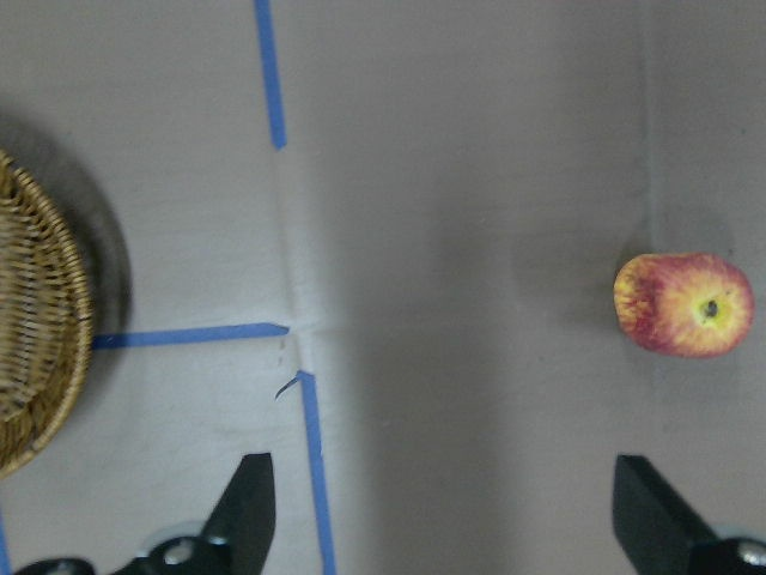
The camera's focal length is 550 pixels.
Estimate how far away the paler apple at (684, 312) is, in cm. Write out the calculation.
Actual size ≈ 6.0 cm
Opposite edges: (684, 253), (684, 356)
Size in pixels = 356 − 253 = 103 px
Depth = focal length × actual size ÷ size in pixels = 550 × 6.0 ÷ 103 = 32.0 cm
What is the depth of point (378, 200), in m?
0.368
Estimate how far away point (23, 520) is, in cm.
39.8
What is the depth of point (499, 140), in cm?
36.2
